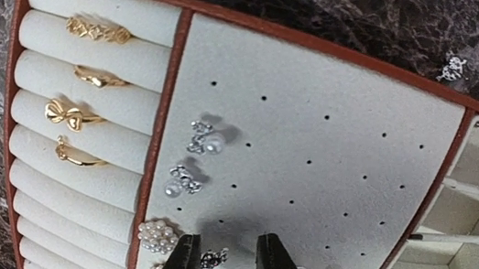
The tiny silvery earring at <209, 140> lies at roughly 0.088 m from the camera.
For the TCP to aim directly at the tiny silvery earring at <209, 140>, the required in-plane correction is 0.006 m left and 0.036 m up.
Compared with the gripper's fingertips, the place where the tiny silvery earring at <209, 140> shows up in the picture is higher.
